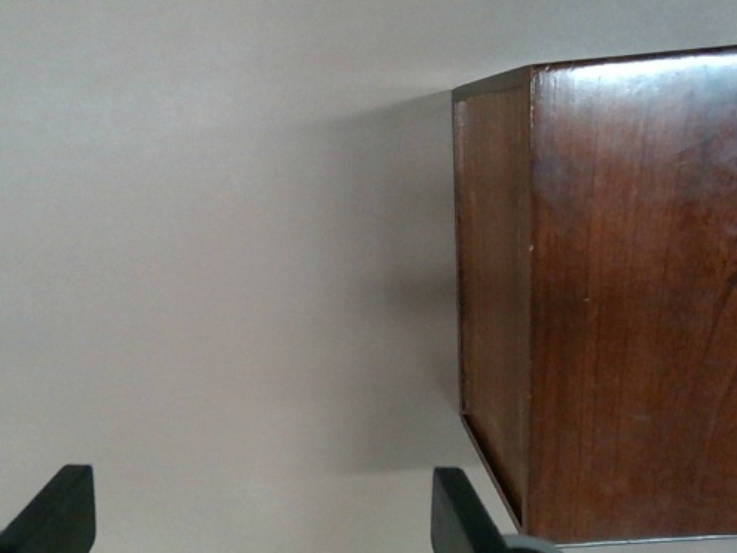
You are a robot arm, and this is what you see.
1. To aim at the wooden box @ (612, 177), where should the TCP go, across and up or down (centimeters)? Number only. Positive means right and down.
(20.8, -10.9)
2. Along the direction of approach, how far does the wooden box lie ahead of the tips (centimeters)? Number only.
20.8
